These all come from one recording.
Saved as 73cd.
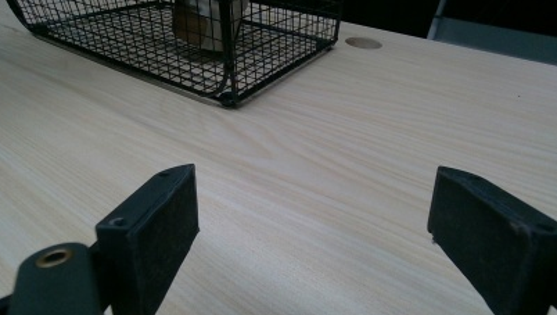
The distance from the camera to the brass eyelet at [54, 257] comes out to 2.2 inches.
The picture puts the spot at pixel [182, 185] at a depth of 3.1 inches.
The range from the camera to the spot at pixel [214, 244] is 5.9 inches.
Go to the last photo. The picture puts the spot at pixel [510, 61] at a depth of 14.6 inches.
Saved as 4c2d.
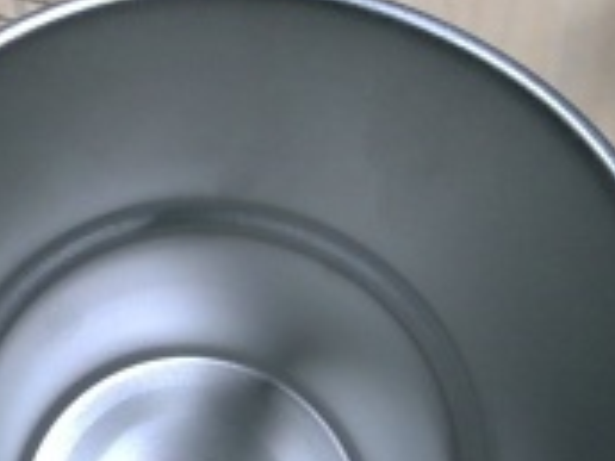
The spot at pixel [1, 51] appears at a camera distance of 2.8 inches.
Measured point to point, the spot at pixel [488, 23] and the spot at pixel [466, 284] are 14.8 inches apart.
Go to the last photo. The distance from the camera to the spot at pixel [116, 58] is 3.1 inches.
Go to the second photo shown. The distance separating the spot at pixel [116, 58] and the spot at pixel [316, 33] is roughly 0.8 inches.
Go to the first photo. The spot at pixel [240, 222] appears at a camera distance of 6.3 inches.
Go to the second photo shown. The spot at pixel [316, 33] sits 3.3 inches from the camera.
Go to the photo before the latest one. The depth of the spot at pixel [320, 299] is 5.1 inches.
